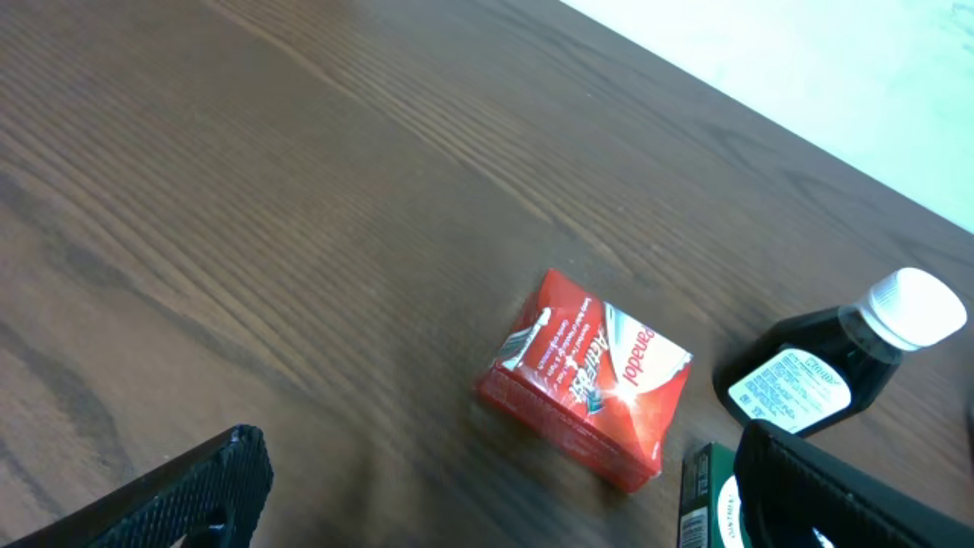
Input: Measured from the gripper's fingertips, which is farther: the green box at (x=711, y=522) or the bottle?
Output: The bottle
Input: From the gripper's fingertips, which is farther away: the white cap at (x=910, y=309) or the red box at (x=586, y=375)?
Output: The white cap
